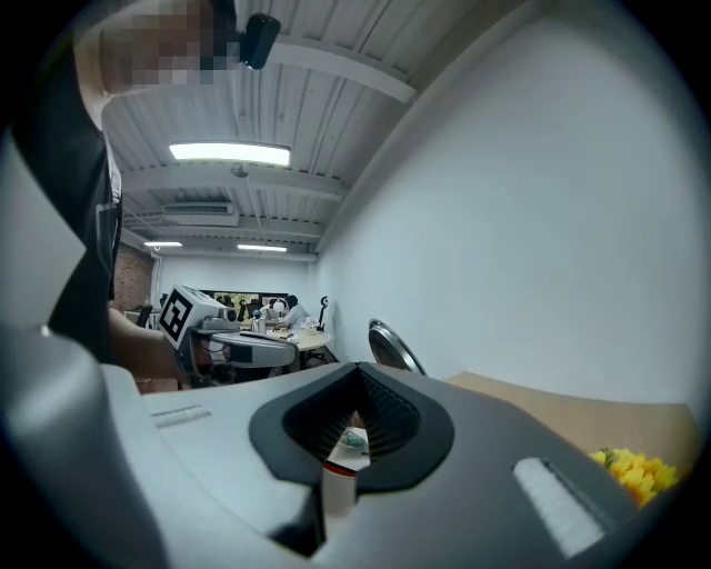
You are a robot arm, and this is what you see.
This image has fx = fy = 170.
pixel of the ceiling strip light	(228, 152)
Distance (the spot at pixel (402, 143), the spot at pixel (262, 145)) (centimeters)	117
